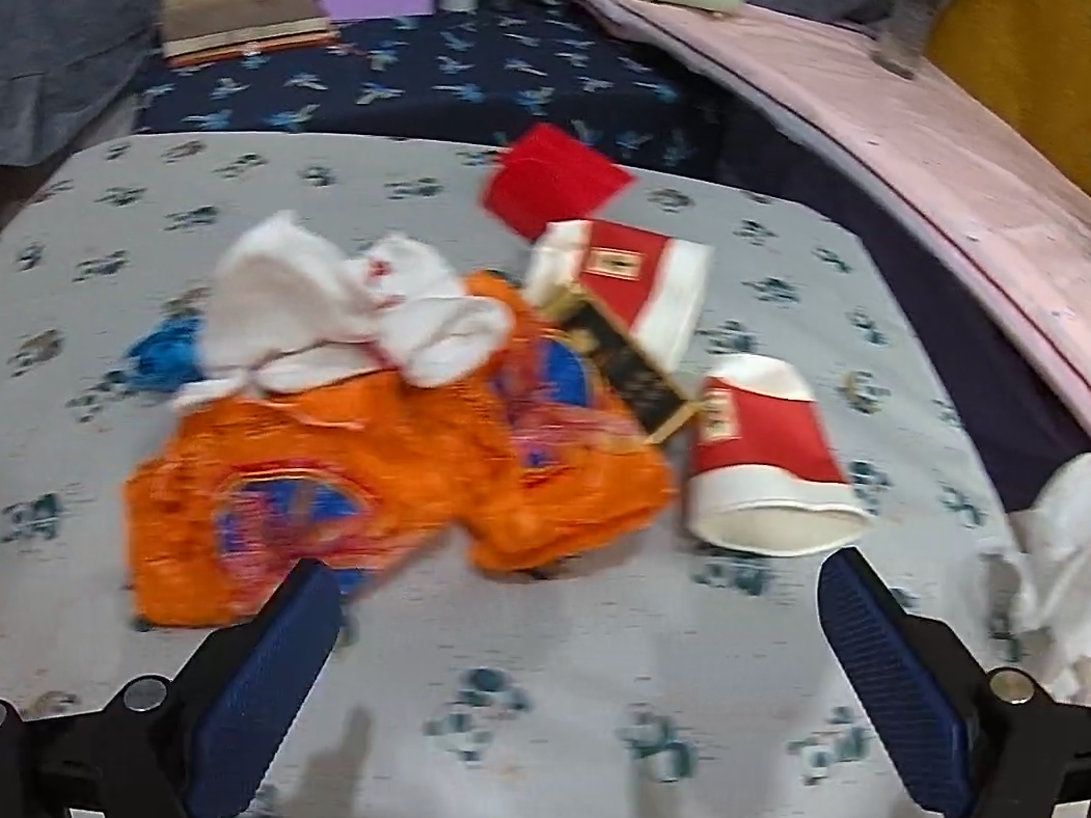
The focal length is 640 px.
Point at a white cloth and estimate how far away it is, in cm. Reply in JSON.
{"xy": [292, 314], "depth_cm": 23.2}
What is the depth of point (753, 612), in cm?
24.4
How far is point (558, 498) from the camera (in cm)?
23.9
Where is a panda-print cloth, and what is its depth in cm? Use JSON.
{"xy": [632, 795], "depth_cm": 18.5}
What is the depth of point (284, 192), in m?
0.39
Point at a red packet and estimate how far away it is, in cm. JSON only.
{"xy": [551, 178], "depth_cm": 37.3}
